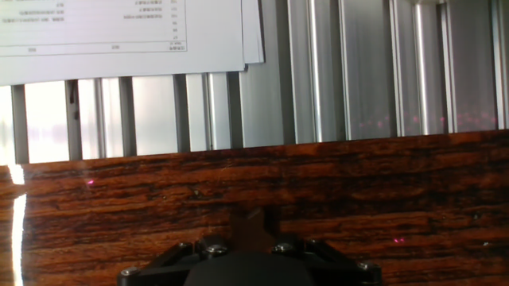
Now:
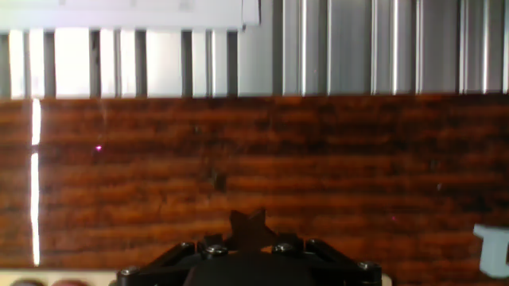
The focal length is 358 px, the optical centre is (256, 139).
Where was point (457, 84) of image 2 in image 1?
[496, 120]
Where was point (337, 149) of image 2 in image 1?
[363, 203]
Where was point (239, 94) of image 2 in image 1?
[245, 144]
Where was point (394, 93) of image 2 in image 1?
[425, 134]
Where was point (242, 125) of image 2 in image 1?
[249, 181]
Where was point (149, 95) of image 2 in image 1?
[138, 152]
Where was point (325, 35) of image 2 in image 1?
[341, 71]
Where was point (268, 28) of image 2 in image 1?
[274, 67]
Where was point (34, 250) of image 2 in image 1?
out of view
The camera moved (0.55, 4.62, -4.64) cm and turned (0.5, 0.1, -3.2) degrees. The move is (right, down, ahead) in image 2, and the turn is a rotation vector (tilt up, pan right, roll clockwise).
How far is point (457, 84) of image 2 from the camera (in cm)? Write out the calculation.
Match in image 1: (496, 120)
Lens distortion: small
With the camera's turn undone = (496, 120) rotated by (-0.5, -0.1, 3.2) degrees = (496, 137)
Parallax in y = 137 - 84 = 53 px
Pixels from centre = 137 - 139 = -2 px
Depth = (focal length * move down - pixels from centre * move ahead) / parallax = (358 * 4.62 - (-2) * (-4.64)) / 53 = (1653.96 - 9.28) / 53 = 1644.68 / 53 = 31.0 cm
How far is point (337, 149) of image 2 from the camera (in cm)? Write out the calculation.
Match in image 1: (363, 203)
Lens distortion: small
With the camera's turn undone = (363, 203) rotated by (-0.5, -0.1, 3.2) degrees = (359, 212)
Parallax in y = 212 - 149 = 63 px
Pixels from centre = 212 - 139 = 73 px
Depth = (focal length * move down - pixels from centre * move ahead) / parallax = (358 * 4.62 - 73 * (-4.64)) / 63 = (1653.96 - (-338.72)) / 63 = 1992.68 / 63 = 31.6 cm
